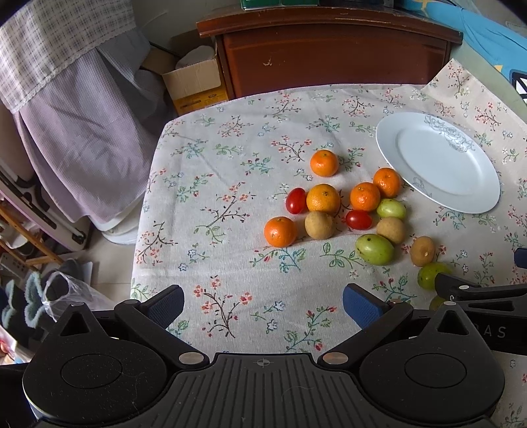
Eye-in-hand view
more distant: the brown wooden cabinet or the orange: the brown wooden cabinet
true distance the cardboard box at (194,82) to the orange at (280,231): 0.430 metres
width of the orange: 0.032 metres
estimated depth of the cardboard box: 0.454 metres
